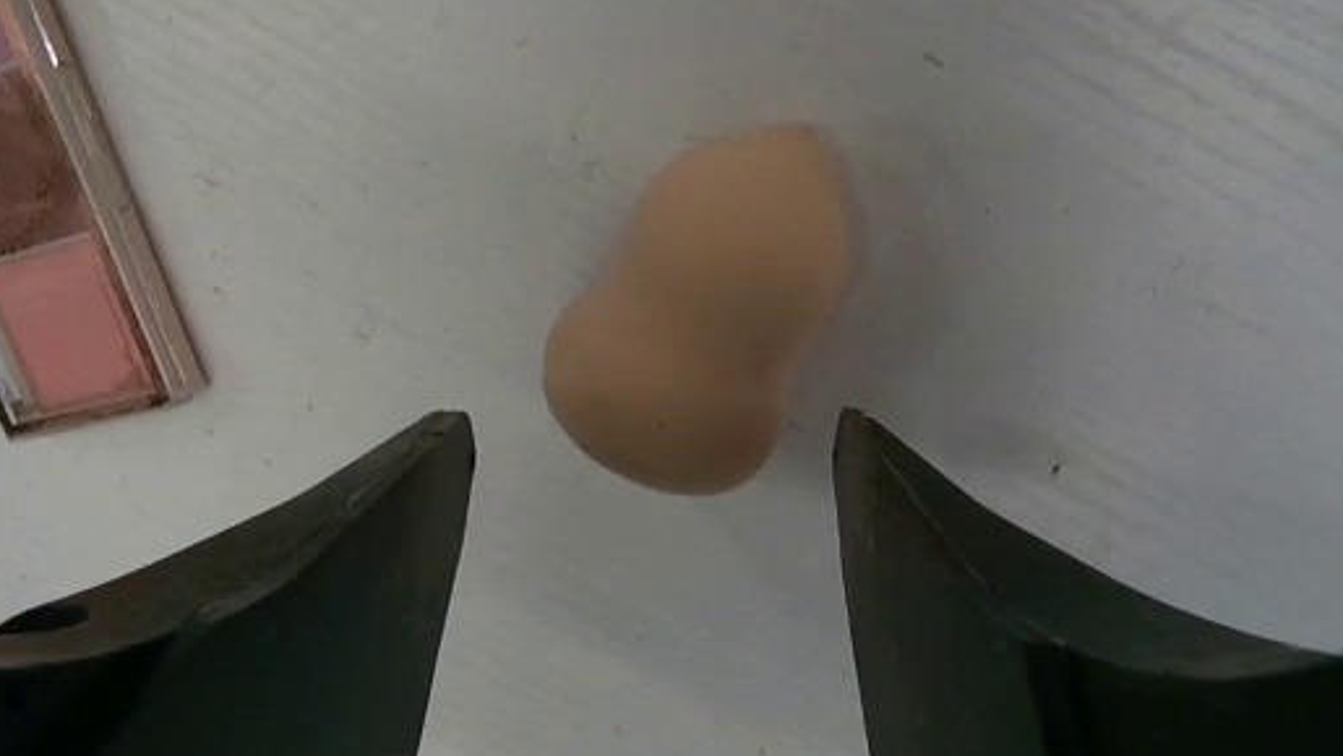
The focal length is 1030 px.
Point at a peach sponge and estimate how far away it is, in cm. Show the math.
Pixel: (700, 316)
Edges: (621, 475), (789, 122)
Apparent size = sqrt((789 - 621)^2 + (475 - 122)^2) = 391 px
Physical size: about 5.7 cm
Distance from the camera = focal length * physical size / apparent size = 1030 * 5.7 / 391 = 15.0 cm
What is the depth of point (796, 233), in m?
0.142
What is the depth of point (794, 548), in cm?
18.3
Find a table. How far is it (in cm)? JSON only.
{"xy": [1112, 74], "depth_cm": 14.7}
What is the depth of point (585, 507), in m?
0.191
